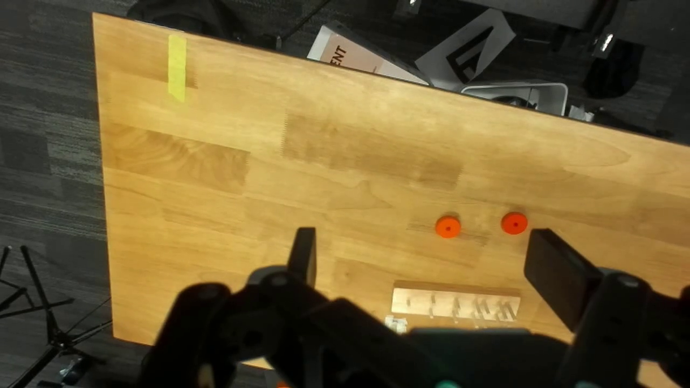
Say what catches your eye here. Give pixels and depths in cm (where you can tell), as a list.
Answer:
- bench [205, 226]: 66.9 cm
- orange ring [447, 226]

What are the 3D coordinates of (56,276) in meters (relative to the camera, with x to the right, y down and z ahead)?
(-1.288, 0.356, 1.756)

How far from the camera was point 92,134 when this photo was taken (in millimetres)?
1458

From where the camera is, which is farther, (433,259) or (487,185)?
(433,259)

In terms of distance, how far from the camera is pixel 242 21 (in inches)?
48.90

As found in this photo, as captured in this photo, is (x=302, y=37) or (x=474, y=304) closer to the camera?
(x=474, y=304)

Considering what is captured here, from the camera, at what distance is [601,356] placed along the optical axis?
0.078 metres

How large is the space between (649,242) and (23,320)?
2.446 m

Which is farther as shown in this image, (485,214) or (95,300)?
(95,300)

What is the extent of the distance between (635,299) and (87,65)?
1.646 meters

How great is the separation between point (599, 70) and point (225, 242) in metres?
1.202

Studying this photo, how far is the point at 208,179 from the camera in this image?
632mm

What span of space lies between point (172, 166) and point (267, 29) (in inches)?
30.81

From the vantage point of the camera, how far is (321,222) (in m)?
0.650

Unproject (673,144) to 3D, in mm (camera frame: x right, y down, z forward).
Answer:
(460, -72, 559)

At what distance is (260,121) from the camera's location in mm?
586

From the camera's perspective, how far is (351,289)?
0.703 metres

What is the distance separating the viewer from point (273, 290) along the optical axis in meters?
0.110
